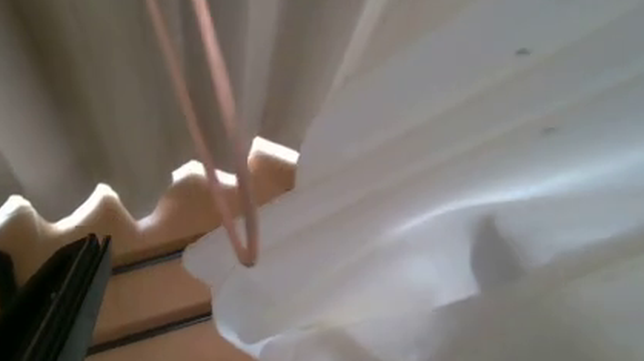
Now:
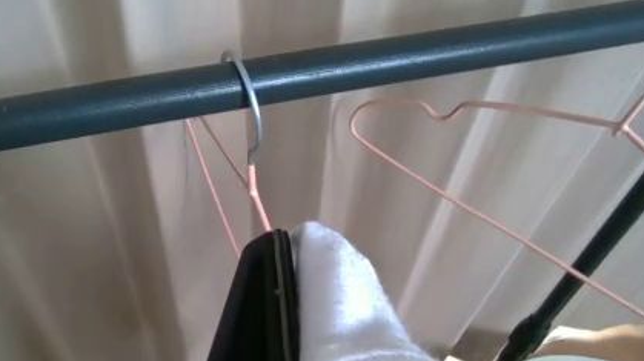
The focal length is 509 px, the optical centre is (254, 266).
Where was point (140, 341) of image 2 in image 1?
[32, 45]
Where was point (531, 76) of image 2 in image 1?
out of view
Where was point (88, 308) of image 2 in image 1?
out of view
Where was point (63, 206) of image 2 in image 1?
out of view
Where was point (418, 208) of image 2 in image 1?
out of view
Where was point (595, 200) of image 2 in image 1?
out of view
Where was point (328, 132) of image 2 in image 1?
out of view
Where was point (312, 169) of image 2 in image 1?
out of view
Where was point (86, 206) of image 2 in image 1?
out of view
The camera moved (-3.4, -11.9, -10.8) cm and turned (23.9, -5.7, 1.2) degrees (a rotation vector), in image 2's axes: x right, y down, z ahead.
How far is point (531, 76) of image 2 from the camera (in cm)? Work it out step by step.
In image 1: out of view, so can't triangulate
Estimated depth ≈ 70.6 cm
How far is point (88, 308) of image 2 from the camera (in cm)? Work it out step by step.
In image 1: out of view, so can't triangulate
Estimated depth ≈ 77.0 cm
